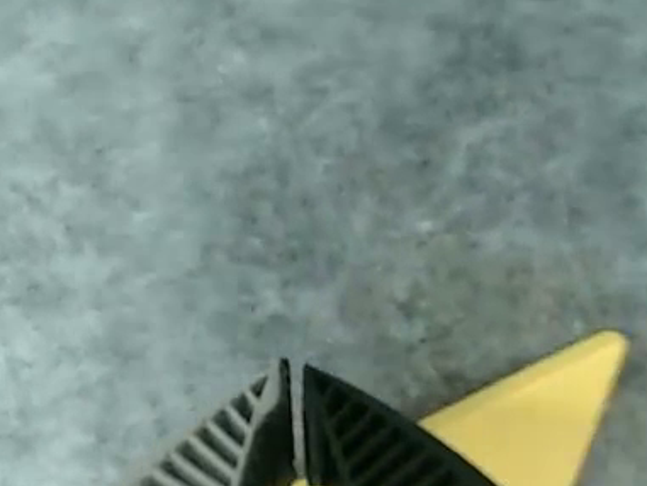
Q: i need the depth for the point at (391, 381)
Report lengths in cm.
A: 14.1 cm
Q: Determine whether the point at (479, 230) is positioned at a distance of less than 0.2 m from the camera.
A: yes
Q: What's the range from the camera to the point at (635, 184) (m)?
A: 0.129 m
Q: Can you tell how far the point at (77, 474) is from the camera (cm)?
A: 15.3 cm
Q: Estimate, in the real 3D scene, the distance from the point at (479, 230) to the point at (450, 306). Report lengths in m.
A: 0.015 m
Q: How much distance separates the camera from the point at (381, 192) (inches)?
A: 5.4 in
